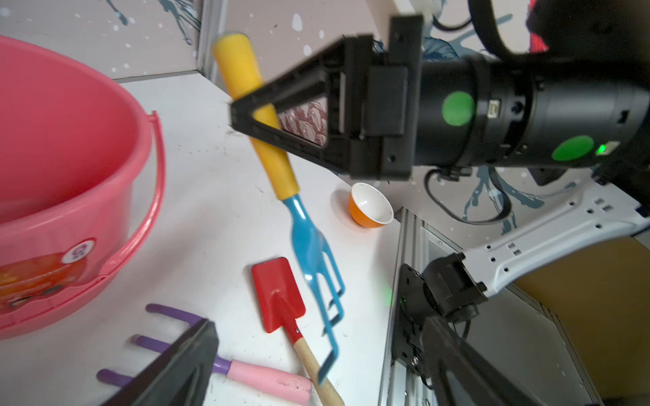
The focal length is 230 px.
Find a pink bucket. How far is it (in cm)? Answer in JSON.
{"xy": [75, 127], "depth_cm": 24.3}
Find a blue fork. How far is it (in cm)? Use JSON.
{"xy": [310, 244], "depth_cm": 16.3}
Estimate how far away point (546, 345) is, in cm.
58.6
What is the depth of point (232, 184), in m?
0.453
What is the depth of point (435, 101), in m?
0.112
